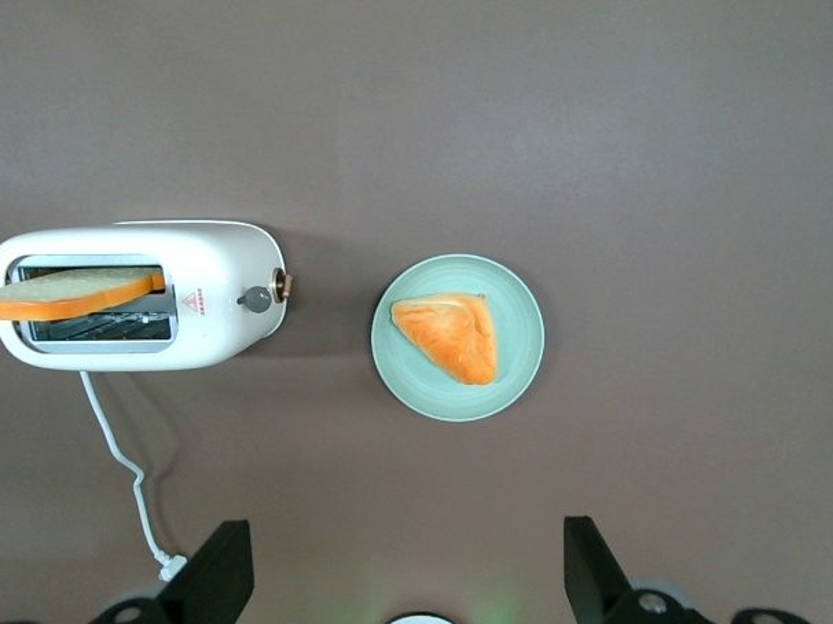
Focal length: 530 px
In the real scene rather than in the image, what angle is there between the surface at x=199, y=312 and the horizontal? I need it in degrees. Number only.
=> 0
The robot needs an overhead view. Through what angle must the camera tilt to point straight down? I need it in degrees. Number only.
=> 12
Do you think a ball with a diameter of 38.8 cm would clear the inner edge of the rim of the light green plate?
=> Nope.
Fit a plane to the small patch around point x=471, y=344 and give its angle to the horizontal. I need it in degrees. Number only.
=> 32
